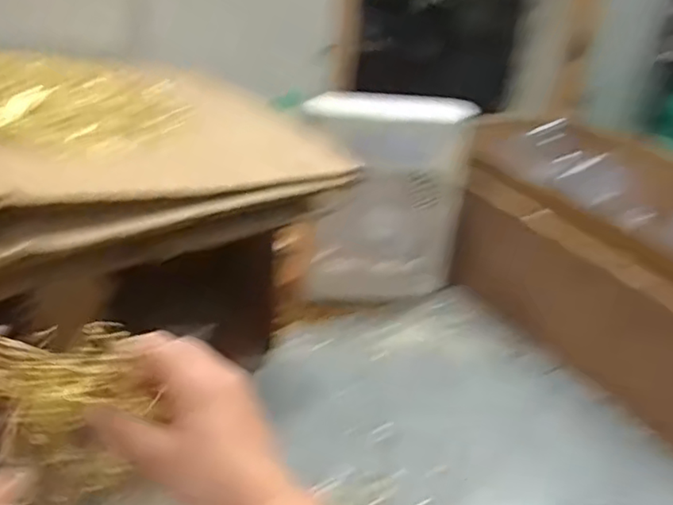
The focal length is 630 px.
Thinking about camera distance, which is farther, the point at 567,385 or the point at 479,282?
the point at 479,282

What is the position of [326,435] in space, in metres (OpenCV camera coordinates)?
(-0.009, 0.173, 0.606)

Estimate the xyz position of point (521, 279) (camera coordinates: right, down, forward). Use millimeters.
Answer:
(249, 37, 846)

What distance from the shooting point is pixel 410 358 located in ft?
2.39

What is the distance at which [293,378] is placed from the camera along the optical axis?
673 mm

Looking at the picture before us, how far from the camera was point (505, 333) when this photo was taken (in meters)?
0.81

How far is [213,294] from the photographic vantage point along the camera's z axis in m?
0.73

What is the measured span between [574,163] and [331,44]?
449 mm

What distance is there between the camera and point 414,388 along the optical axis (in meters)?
0.68

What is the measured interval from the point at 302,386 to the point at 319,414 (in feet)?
0.14

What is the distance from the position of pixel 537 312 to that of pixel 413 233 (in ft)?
0.63

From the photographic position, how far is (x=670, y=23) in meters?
1.49

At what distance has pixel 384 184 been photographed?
807 mm

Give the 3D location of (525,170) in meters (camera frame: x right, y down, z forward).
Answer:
(0.316, -0.137, 1.040)

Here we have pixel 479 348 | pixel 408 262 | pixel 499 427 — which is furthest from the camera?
pixel 408 262

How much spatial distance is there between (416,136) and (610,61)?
940 millimetres

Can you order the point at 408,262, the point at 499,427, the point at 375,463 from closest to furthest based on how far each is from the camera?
1. the point at 375,463
2. the point at 499,427
3. the point at 408,262

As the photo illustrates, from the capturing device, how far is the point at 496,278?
87.9 centimetres

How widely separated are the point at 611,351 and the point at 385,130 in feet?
1.25

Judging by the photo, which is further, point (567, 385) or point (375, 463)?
point (567, 385)

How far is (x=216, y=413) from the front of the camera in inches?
13.71

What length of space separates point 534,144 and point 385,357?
1.737 ft

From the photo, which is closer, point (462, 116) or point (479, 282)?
point (462, 116)
